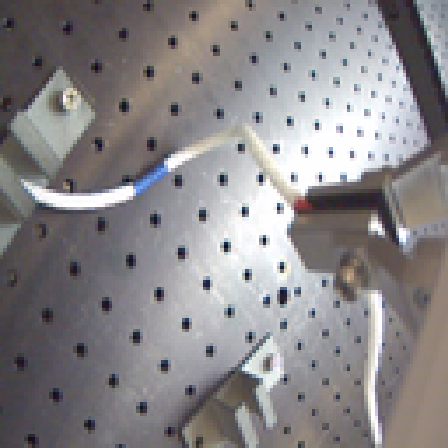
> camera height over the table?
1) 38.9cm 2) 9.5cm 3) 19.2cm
3)
